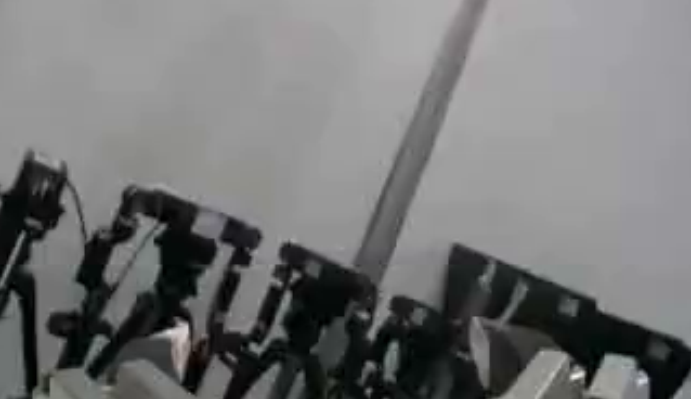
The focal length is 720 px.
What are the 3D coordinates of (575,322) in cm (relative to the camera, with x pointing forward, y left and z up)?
(144.9, -45.6, -24.3)

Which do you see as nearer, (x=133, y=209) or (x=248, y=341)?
(x=133, y=209)

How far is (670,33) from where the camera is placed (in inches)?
82.98

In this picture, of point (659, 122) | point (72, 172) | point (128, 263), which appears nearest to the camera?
point (128, 263)

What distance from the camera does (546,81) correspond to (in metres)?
1.977

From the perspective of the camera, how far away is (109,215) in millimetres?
1547

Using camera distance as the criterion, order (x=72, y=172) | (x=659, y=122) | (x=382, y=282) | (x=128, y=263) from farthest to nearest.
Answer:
(x=659, y=122), (x=382, y=282), (x=72, y=172), (x=128, y=263)

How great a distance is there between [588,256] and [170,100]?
1272 mm

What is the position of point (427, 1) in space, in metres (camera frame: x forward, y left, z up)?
(1.811, -0.205, 0.499)

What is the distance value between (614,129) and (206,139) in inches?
46.36

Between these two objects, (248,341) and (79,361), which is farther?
(248,341)

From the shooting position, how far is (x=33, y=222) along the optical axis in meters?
0.974

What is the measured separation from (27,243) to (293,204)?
2.811 ft

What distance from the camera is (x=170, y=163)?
5.260 feet

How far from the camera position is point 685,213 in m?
2.218

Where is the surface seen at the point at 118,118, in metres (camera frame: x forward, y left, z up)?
(1.536, 0.495, 0.176)

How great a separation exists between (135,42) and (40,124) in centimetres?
26.7

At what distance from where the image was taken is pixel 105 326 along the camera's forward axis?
44.28 inches

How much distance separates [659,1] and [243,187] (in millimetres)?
1319

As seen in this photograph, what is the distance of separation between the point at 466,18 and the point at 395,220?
1.808 ft

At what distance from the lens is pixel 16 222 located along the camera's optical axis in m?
1.090

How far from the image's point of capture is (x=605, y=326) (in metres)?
1.578

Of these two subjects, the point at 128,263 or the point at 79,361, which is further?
the point at 128,263
